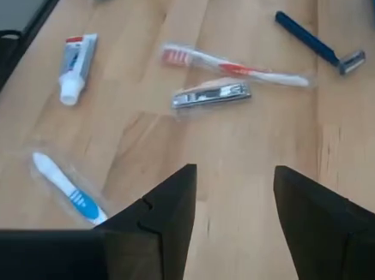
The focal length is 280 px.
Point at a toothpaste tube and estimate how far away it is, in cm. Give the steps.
Pixel: (76, 66)
Opposite edges: (63, 66), (88, 71)
Apparent size = sqrt((88 - 63)**2 + (71 - 66)**2) = 25 px
Physical size ~ 2.6 cm
Depth = focal length * physical size / apparent size = 280 * 2.6 / 25 = 29.1 cm
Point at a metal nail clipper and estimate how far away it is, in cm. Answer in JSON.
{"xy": [210, 97], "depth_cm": 27.5}
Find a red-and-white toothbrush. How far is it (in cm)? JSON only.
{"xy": [234, 69], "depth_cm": 29.7}
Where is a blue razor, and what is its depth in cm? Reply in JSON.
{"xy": [319, 44], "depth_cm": 30.5}
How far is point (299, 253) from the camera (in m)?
0.08
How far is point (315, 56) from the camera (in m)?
0.31
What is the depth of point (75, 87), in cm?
27.8
